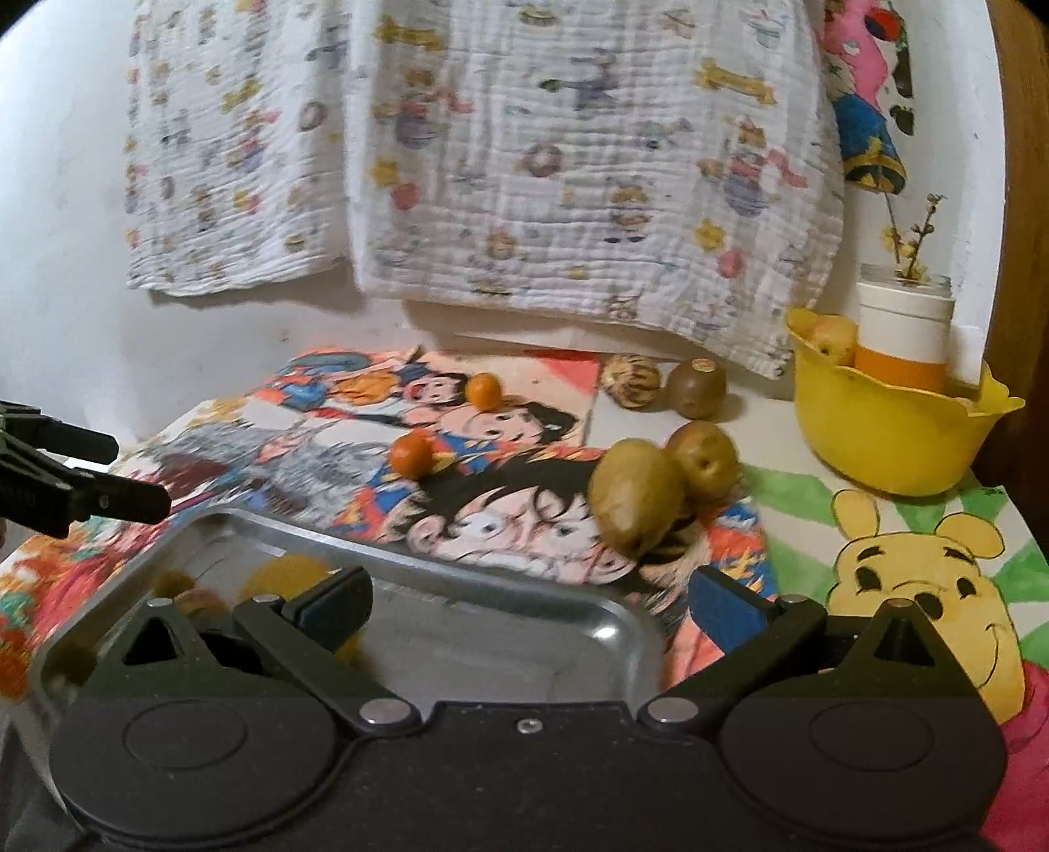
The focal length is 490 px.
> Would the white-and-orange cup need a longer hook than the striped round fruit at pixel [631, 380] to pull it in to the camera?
no
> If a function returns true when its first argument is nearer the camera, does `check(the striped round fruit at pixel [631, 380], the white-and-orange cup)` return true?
no
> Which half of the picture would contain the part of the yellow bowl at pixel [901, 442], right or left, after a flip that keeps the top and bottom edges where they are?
left
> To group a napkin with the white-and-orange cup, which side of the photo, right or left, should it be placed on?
right
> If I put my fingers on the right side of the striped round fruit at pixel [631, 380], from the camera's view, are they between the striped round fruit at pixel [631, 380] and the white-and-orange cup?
yes
